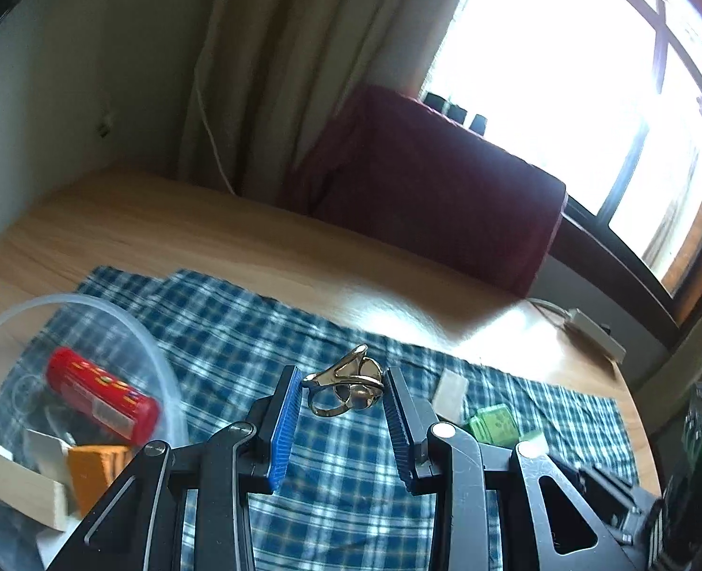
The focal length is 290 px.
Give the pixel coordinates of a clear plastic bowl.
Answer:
[160,371]

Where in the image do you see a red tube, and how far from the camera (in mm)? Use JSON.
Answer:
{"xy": [101, 394], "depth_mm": 117}

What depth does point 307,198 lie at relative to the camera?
0.529 meters

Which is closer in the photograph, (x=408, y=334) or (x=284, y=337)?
(x=284, y=337)

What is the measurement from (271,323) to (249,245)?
0.436ft

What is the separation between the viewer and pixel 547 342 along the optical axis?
39.6 centimetres

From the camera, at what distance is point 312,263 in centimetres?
34.9

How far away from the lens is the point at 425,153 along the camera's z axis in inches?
17.48

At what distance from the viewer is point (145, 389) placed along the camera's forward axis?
160mm

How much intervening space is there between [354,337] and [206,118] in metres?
0.559

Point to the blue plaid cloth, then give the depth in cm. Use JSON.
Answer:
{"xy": [226, 328], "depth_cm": 22.9}

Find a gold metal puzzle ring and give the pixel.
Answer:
[345,388]

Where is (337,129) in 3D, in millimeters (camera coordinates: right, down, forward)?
(-21, -277, 466)

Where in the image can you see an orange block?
(96,470)

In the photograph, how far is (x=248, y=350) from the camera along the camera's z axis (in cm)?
22.2

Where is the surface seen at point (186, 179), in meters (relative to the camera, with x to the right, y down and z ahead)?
(-0.379, -0.251, 0.568)

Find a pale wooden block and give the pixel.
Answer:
(13,484)

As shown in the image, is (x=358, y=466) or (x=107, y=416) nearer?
(x=107, y=416)

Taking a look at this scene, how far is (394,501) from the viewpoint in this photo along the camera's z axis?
158 millimetres

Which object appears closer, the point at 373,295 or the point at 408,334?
the point at 408,334

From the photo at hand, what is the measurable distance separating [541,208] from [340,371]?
1.618 feet

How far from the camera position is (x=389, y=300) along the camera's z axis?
13.37 inches

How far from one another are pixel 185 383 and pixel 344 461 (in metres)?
0.127
